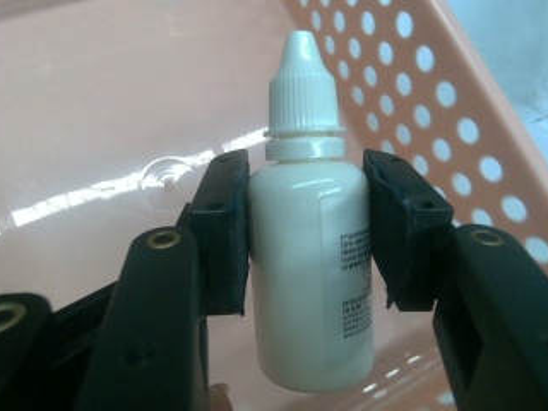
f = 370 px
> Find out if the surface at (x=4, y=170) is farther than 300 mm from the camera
no
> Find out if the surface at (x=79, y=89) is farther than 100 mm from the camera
yes
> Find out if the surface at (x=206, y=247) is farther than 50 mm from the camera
yes
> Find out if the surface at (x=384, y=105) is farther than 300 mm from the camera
no
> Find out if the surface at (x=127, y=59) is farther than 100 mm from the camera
yes
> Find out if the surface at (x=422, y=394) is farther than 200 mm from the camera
no
